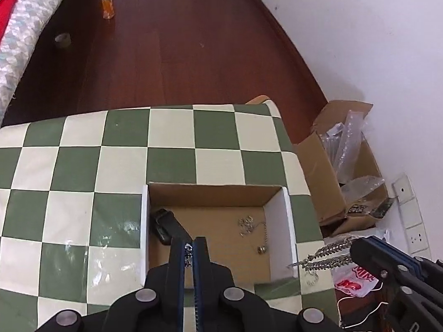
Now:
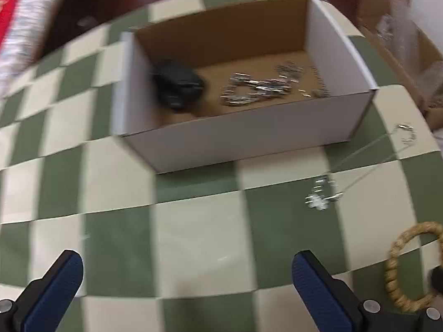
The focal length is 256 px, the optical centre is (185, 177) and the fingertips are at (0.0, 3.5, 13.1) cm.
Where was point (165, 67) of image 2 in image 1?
[164, 220]
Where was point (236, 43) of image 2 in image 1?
[217, 201]
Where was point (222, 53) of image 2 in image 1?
[204, 204]
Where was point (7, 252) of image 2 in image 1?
[8, 315]
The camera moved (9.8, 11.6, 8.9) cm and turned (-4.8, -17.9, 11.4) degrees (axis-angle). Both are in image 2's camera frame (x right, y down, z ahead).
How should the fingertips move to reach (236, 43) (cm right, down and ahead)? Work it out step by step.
In image 1: (217, 201)
Lens distortion: too large to triangulate
Estimated depth ≈ 22.5 cm
Right of the camera ≈ 5.1 cm
Down from the camera ≈ -13.3 cm
Offset = (right, down, depth) − fingertips = (5.1, -13.3, 22.5) − (0.0, 3.5, 13.1) = (5.1, -16.8, 9.4) cm
Would the fingertips close on that exact spot? no
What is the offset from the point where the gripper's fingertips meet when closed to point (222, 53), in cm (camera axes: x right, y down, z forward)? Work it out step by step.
In image 1: (204, 204)
Lens distortion: too large to triangulate
Estimated depth ≈ 23.6 cm
Right of the camera ≈ 3.7 cm
Down from the camera ≈ -12.6 cm
Offset = (right, down, depth) − fingertips = (3.7, -12.6, 23.6) − (0.0, 3.5, 13.1) = (3.7, -16.1, 10.5) cm
Would the fingertips close on that exact spot? no
